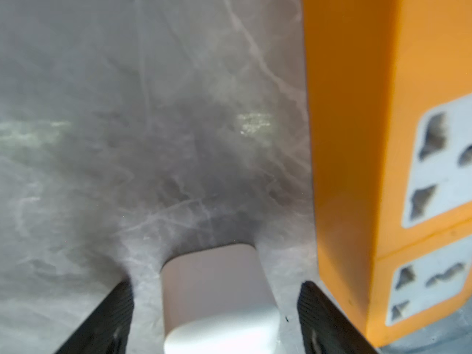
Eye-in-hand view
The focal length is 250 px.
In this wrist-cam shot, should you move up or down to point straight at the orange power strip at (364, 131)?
Per the wrist feed, pointing the jaws at the orange power strip at (364, 131) needs a move up.
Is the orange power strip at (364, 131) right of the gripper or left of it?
Compared with the jaws, the orange power strip at (364, 131) is off to the right.
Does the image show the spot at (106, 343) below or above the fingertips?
In the image, the spot at (106, 343) is below the fingertips.
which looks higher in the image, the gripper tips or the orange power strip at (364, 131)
The orange power strip at (364, 131) is higher in the image.
